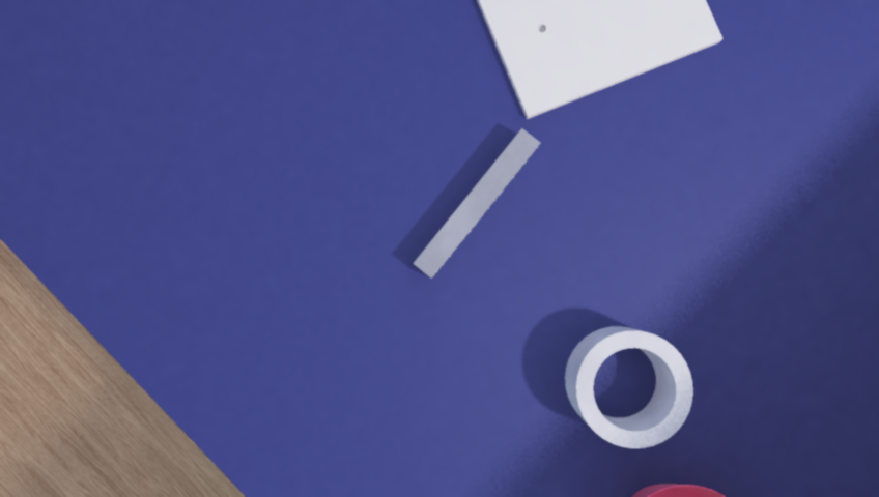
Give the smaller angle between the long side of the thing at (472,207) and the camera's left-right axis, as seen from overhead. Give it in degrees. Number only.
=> 51
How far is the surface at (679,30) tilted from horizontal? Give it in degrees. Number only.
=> 0
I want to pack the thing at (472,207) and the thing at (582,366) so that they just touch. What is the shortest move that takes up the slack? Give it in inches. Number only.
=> 6.1
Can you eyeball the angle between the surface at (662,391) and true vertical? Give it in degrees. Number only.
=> 0
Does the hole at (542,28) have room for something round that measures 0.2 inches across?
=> Yes
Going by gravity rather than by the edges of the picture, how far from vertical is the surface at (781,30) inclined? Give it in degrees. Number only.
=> 90
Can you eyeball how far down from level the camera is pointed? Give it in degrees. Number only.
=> 87
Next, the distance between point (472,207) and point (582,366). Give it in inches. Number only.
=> 7.1
